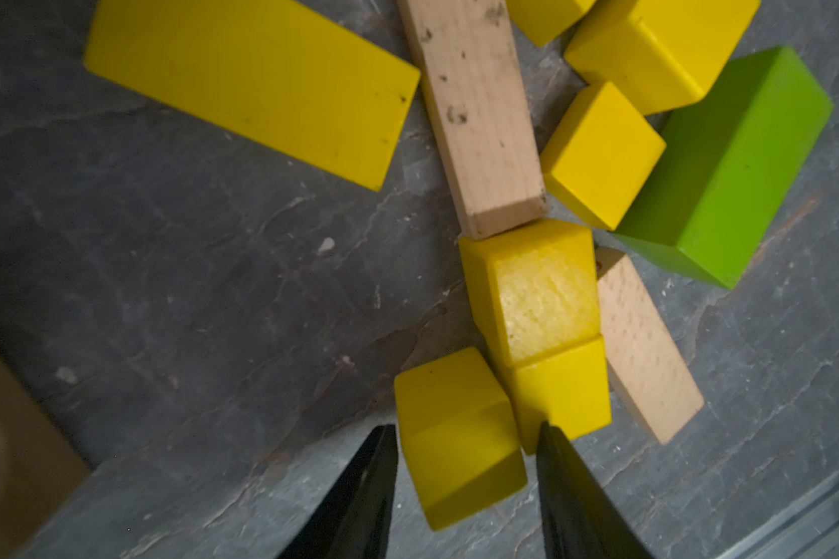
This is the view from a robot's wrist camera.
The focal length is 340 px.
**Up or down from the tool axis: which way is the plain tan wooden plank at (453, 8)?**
up

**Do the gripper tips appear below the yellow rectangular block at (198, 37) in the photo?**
yes

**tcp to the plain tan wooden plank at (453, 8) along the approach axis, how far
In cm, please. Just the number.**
3.5

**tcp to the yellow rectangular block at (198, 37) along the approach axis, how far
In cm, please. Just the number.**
2.0

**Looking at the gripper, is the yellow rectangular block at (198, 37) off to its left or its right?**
left

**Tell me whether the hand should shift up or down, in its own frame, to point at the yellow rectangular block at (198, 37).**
up

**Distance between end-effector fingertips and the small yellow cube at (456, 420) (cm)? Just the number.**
1.4

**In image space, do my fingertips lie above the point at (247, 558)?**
yes

